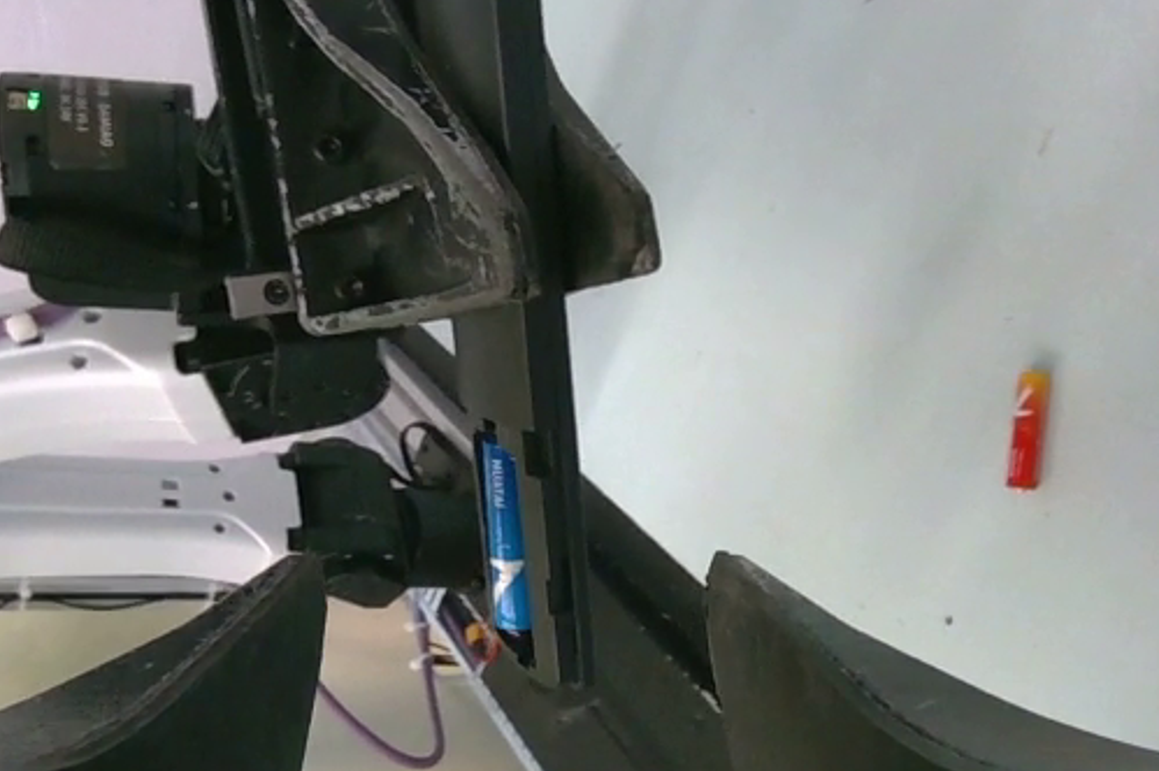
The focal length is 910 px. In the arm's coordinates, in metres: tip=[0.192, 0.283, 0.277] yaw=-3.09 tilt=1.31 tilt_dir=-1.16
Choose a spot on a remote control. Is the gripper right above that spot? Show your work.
Remote control: at (540, 370)
Spot straight below the gripper: (1143, 625)
Offset right in the picture ≈ 0.003 m
Offset up in the picture ≈ 0.035 m
Picture right, in the arm's axes = (cos(yaw), sin(yaw)) = (cos(-3.09), sin(-3.09)) = (-0.999, -0.052)
Picture up, in the arm's axes = (-sin(yaw), cos(yaw)) = (0.052, -0.999)
Move = offset right × picture right + offset up × picture up = 0.003 × (-0.999, -0.052) + 0.035 × (0.052, -0.999) = (-0.001, -0.035) m
Target = tip + move = (0.192, 0.283) + (-0.001, -0.035) = (0.191, 0.248) m
Length of the move = √((-0.001)² + (-0.035)²) = 0.035 m
Lined up (within 0.02 m)? 0.035 ≥ 0.02, so no
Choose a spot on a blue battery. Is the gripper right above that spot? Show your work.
Blue battery: at (502, 532)
Spot straight below the gripper: (1143, 625)
Offset right in the picture ≈ -0.026 m
Offset up in the picture ≈ 0.011 m
Picture right, in the arm's axes = (cos(yaw), sin(yaw)) = (cos(-3.09), sin(-3.09)) = (-0.999, -0.052)
Picture up, in the arm's axes = (-sin(yaw), cos(yaw)) = (0.052, -0.999)
Move = offset right × picture right + offset up × picture up = -0.026 × (-0.999, -0.052) + 0.011 × (0.052, -0.999) = (0.027, -0.010) m
Target = tip + move = (0.192, 0.283) + (0.027, -0.010) = (0.219, 0.273) m
Length of the move = √(0.027² + (-0.010)²) = 0.029 m
Lined up (within 0.02 m)? 0.029 ≥ 0.02, so no
